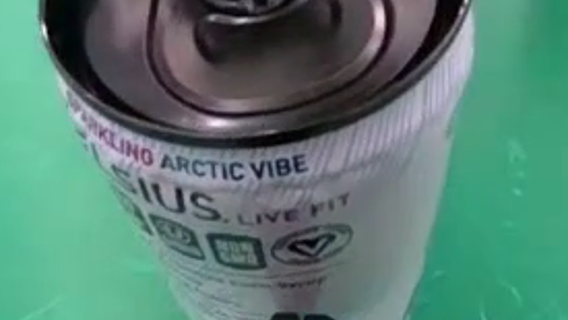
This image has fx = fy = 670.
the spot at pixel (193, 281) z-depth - 12 centimetres.
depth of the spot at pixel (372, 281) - 13 centimetres.
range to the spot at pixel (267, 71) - 10 centimetres.
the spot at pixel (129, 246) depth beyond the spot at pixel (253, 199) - 15 centimetres.
